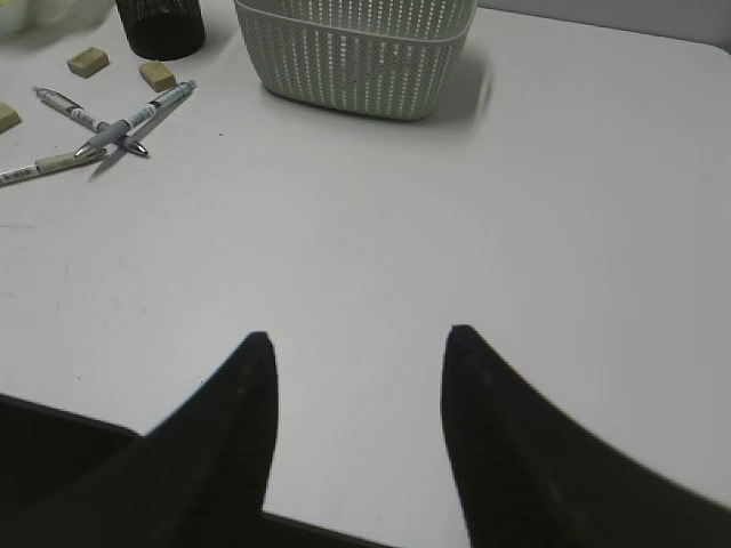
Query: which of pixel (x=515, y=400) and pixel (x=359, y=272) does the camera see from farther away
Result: The farther one is pixel (x=359, y=272).
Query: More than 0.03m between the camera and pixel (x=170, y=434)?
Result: Yes
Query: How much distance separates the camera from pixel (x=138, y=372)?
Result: Its depth is about 0.364m.
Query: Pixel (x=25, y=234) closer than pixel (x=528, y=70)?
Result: Yes
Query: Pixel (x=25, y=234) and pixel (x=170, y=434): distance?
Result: They're about 0.423m apart.
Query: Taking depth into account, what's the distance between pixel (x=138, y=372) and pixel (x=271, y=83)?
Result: Straight line: 0.296m.
